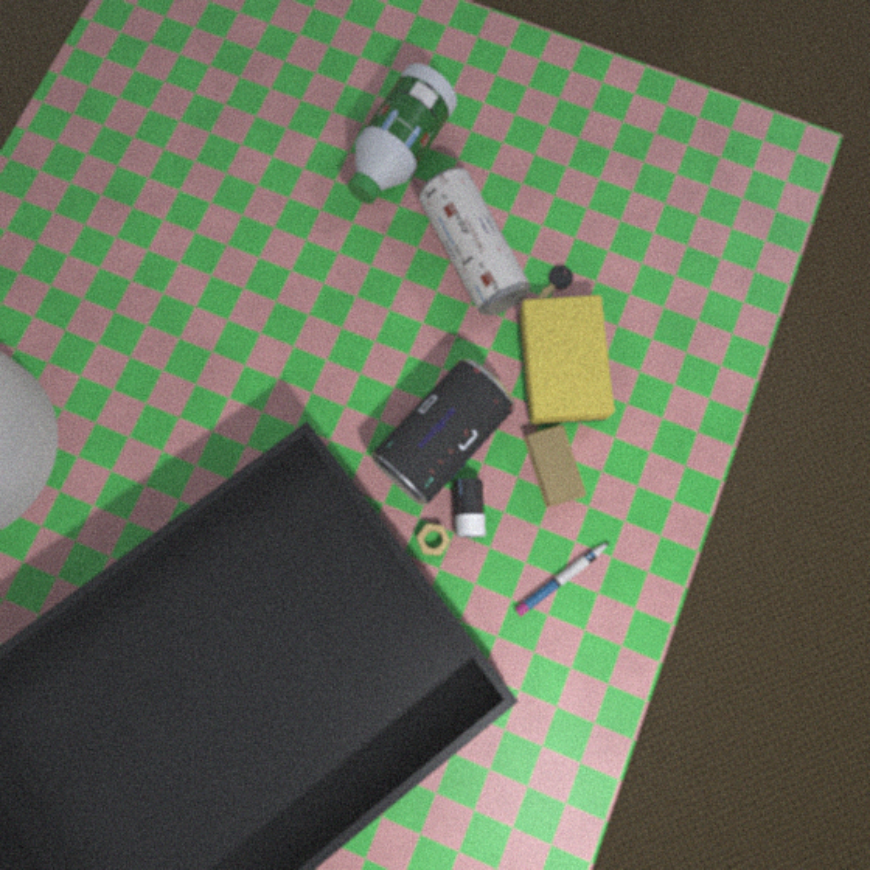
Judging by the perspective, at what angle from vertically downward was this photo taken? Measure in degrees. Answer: 12 degrees
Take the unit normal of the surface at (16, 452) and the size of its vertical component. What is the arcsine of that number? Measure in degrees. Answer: 4 degrees
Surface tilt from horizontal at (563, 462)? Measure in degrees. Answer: 0 degrees
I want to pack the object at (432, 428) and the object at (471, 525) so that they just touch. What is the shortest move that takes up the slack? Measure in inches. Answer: 0.2 inches
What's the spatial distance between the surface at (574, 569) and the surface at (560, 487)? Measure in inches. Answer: 2.9 inches
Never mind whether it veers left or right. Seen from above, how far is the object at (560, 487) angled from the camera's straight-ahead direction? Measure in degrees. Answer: 16 degrees
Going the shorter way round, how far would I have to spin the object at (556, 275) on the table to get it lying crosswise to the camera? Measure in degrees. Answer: 45 degrees
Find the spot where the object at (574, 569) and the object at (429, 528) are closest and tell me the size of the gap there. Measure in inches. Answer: 3.1 inches
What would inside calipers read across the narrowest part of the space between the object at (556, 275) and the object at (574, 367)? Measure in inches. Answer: 0.4 inches
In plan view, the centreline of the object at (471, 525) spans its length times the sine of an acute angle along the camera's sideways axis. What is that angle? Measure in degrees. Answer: 2 degrees
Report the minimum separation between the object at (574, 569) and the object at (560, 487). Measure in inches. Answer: 1.8 inches
